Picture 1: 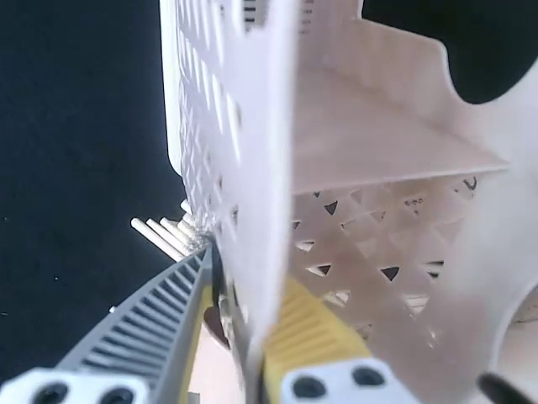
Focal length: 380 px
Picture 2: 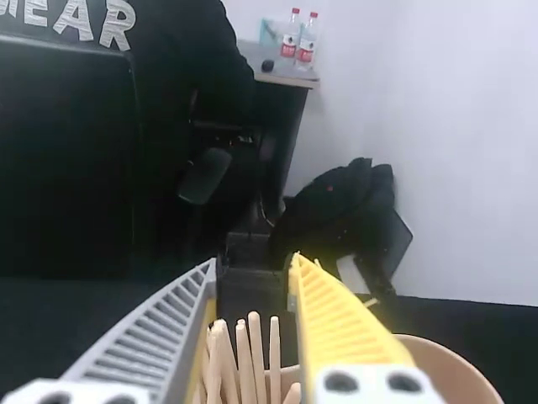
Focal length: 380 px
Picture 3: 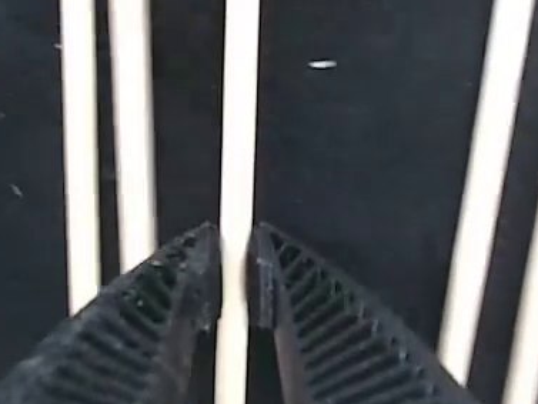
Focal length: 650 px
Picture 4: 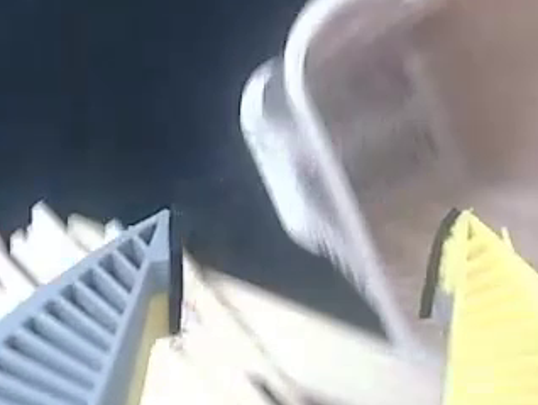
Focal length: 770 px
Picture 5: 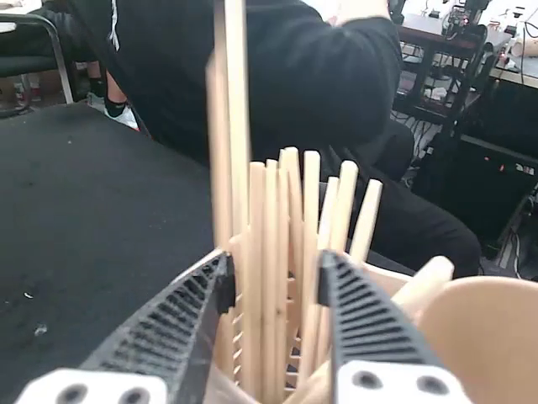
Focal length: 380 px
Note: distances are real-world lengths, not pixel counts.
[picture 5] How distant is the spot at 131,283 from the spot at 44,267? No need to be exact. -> roughly 7 centimetres
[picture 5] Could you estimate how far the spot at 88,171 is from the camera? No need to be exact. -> Maybe 45 centimetres.
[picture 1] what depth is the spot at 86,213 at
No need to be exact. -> The depth is 25 centimetres.
